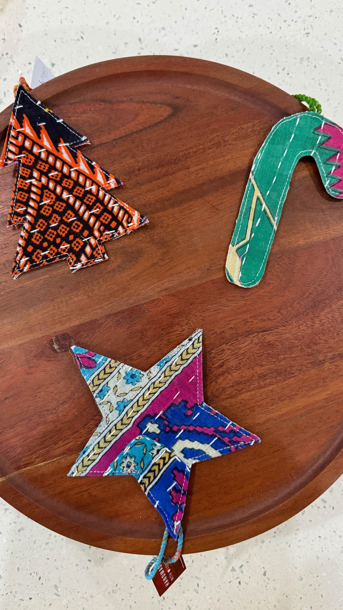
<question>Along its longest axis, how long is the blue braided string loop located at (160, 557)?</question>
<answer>approx. 37 millimetres</answer>
